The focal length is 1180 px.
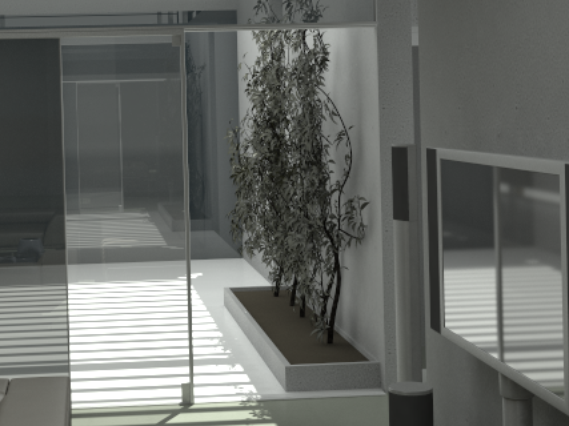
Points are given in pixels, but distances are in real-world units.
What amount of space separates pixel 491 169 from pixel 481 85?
2.72 feet

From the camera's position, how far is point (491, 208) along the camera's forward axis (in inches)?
171

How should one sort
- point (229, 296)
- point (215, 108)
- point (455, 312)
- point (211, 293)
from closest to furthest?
1. point (455, 312)
2. point (229, 296)
3. point (211, 293)
4. point (215, 108)

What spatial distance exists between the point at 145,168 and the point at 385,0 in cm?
166

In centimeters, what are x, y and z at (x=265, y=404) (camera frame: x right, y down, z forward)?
(-11, 106, 669)

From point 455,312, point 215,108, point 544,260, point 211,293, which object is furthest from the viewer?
point 215,108

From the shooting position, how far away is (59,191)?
648cm

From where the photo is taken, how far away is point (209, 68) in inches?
500

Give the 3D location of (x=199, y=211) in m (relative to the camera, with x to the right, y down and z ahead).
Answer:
(-0.93, -0.02, 12.81)

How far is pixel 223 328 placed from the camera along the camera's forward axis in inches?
351

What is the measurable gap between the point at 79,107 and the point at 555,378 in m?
3.45

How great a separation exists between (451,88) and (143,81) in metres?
1.87

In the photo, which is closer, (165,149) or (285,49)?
(165,149)

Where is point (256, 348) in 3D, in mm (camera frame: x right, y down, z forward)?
(-195, 910, 8095)

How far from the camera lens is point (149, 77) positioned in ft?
21.4

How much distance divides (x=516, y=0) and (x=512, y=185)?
2.89 ft

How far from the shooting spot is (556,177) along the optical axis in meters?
3.74

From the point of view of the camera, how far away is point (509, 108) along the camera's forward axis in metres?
4.74

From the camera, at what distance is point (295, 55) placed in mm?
9315

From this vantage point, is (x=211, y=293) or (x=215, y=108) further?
(x=215, y=108)

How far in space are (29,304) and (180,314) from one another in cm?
84

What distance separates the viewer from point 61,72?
21.1ft
